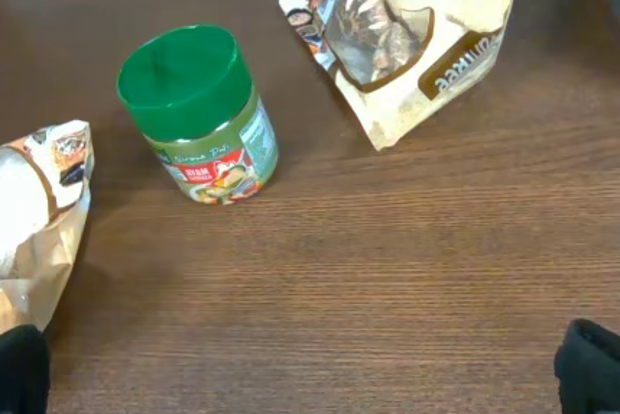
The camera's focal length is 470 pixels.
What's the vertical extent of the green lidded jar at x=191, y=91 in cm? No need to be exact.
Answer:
approximately 9 centimeters
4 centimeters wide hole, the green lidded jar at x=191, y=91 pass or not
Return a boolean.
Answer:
false
